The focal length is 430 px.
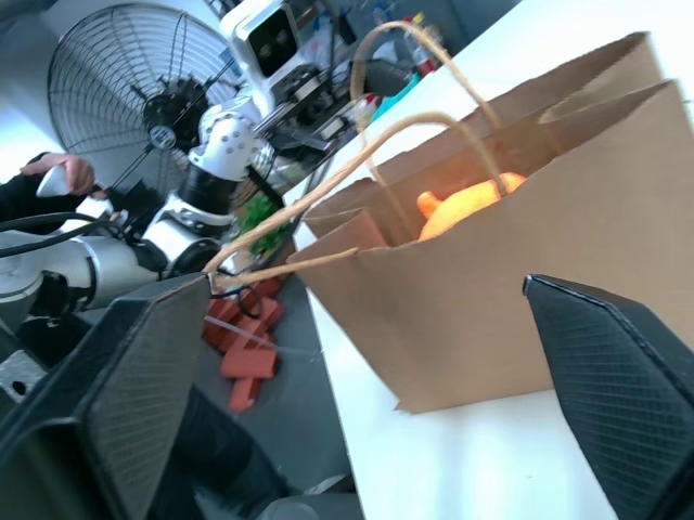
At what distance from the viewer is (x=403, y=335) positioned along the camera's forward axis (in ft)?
0.79

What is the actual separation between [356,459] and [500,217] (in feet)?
0.68

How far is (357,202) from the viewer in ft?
0.92

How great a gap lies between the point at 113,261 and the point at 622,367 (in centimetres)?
38.4

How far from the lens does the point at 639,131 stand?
14.6 cm

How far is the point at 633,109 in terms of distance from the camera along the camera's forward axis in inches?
6.01

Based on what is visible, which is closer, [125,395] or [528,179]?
[125,395]

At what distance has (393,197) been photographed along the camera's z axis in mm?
277

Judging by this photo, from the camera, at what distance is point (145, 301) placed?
0.07 metres

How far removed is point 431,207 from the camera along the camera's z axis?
0.26 meters

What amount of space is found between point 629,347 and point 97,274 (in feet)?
1.25

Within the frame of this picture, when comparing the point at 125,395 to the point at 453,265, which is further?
the point at 453,265

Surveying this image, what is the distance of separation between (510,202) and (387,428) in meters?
0.20

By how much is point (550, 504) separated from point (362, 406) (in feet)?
0.50

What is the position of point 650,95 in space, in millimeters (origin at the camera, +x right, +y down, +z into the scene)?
(102, -54, 140)

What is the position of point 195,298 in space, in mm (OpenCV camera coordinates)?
(-31, 8, 92)

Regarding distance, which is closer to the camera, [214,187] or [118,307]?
[118,307]

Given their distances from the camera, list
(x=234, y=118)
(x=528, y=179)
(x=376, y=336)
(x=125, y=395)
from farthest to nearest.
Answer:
(x=234, y=118), (x=376, y=336), (x=528, y=179), (x=125, y=395)

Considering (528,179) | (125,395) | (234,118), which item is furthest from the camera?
(234,118)

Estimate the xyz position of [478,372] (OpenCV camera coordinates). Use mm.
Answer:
(78, 64, 242)

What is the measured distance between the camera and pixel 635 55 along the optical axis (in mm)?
169

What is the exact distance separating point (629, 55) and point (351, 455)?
0.918ft

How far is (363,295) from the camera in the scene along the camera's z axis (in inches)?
9.19
